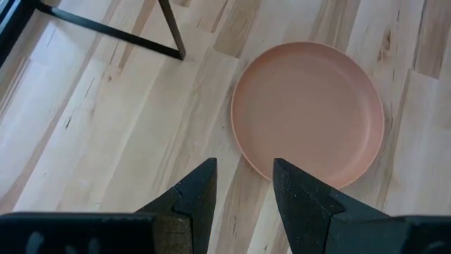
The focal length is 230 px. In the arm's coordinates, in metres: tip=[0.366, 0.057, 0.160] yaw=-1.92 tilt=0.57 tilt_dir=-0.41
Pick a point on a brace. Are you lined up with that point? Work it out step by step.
Brace: pixel (173, 32)
Where the gripper would land: (231, 175)
Error right in the picture: about -0.060 m
Error up in the picture: about 0.139 m
Picture right, in the arm's axes = (cos(yaw), sin(yaw)) = (cos(-1.92), sin(-1.92)) = (-0.342, -0.940)
Picture up, in the arm's axes = (-sin(yaw), cos(yaw)) = (0.940, -0.342)
Move = error right * picture right + error up * picture up = -0.060 * (-0.342, -0.940) + 0.139 * (0.940, -0.342) = (0.151, 0.009) m
New position = tip + move = (0.366, 0.057) + (0.151, 0.009) = (0.517, 0.066) m
Length of the move = sqrt(0.151^2 + 0.009^2) = 0.151 m
Lined up (within 0.02 m)? 0.151 >= 0.02, so no
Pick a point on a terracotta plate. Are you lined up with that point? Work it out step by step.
Terracotta plate: pixel (308, 113)
Where the gripper would land: (231, 175)
Error right in the picture: about 0.100 m
Error up in the picture: about 0.077 m
Picture right, in the arm's axes = (cos(yaw), sin(yaw)) = (cos(-1.92), sin(-1.92)) = (-0.342, -0.940)
Picture up, in the arm's axes = (-sin(yaw), cos(yaw)) = (0.940, -0.342)
Move = error right * picture right + error up * picture up = 0.100 * (-0.342, -0.940) + 0.077 * (0.940, -0.342) = (0.038, -0.120) m
New position = tip + move = (0.366, 0.057) + (0.038, -0.120) = (0.404, -0.063) m
Length of the move = sqrt(0.038^2 + (-0.120)^2) = 0.126 m
Lined up (within 0.02 m)? 0.126 >= 0.02, so no
